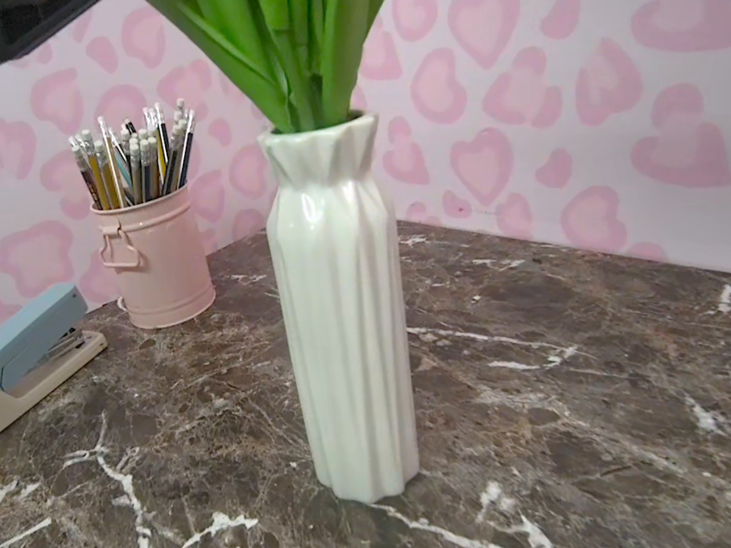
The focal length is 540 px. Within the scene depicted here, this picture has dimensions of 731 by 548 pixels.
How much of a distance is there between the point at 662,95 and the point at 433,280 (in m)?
0.220

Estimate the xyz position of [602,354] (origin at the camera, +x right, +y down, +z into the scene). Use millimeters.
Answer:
(149, 51, 386)

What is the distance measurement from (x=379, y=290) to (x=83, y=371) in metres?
0.320

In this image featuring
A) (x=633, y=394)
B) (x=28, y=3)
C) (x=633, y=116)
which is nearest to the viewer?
(x=28, y=3)

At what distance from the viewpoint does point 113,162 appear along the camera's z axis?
1.427ft

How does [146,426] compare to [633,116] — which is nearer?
[146,426]

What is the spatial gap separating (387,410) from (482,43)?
41.3 cm

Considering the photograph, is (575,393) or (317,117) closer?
(317,117)

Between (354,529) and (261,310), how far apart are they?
0.261 metres

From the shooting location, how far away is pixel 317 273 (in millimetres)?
236

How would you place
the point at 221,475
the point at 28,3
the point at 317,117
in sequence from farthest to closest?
1. the point at 221,475
2. the point at 317,117
3. the point at 28,3

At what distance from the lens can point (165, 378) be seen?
16.23 inches

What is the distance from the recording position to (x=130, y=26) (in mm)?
606

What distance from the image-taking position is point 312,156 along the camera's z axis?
0.735 feet

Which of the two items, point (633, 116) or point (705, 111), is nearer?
point (705, 111)

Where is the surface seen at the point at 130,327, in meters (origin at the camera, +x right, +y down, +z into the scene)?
(-0.235, 0.049, 0.500)

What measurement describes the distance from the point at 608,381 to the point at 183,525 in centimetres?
26.6

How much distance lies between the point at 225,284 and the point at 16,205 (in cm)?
24.8

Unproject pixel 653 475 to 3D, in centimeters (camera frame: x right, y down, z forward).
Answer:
(13.8, 9.4, 29.3)

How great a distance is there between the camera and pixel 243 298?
52.8 centimetres

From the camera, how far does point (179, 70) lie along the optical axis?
2.170ft

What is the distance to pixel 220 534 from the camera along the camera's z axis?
0.274 meters

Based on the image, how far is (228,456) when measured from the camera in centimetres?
32.7
